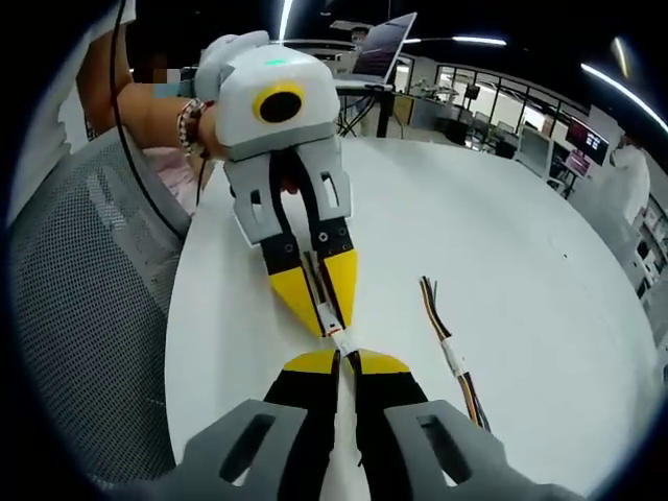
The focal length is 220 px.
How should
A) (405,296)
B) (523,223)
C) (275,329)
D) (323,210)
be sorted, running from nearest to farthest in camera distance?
1. (323,210)
2. (275,329)
3. (405,296)
4. (523,223)

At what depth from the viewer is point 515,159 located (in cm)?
155.1

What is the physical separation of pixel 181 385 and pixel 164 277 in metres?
0.12

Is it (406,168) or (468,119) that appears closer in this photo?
(406,168)

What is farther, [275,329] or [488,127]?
[488,127]

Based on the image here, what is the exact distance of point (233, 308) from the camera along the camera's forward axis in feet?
0.54

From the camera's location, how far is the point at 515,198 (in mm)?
388

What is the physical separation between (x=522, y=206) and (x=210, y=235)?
0.59 meters

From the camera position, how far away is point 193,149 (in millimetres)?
157

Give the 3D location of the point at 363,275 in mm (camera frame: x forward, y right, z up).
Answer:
(202, 20, -19)

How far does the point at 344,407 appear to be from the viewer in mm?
121

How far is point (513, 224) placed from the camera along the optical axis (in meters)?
0.30

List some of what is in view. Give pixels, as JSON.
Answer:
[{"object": "spare cable", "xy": [454, 360]}]

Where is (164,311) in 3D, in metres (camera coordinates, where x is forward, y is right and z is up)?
(0.165, -0.181, -0.058)

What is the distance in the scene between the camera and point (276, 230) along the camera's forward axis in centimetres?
13.1

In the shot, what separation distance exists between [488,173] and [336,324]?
0.59 m

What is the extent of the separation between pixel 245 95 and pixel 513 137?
494.0 centimetres

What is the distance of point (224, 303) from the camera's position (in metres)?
0.17
